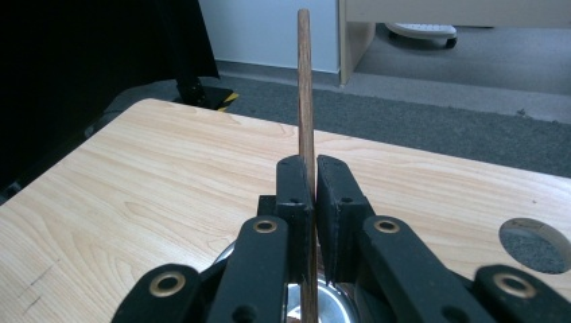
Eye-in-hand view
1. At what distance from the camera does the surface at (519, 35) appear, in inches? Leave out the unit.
62.8
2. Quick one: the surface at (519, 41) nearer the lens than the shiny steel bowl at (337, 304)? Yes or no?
no
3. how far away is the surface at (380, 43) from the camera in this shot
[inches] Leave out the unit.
69.4
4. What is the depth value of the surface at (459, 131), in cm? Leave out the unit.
116.5
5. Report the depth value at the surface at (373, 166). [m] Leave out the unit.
0.321
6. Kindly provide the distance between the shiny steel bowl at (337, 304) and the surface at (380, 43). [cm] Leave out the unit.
183.3
